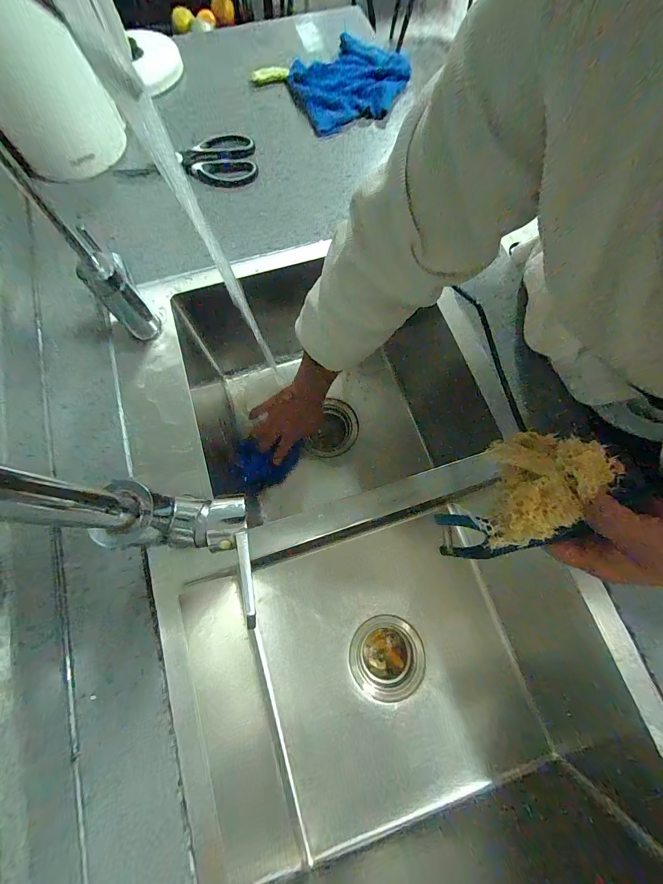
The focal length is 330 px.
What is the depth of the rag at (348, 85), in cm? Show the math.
Edges: (303, 115), (405, 56)
True span: about 18.1 cm
Span in pixels = sqrt((405 - 303)^2 + (115 - 56)^2) = 118 px
Distance = focal length * true span / span in pixels = 330 * 18.1 / 118 = 50.6 cm
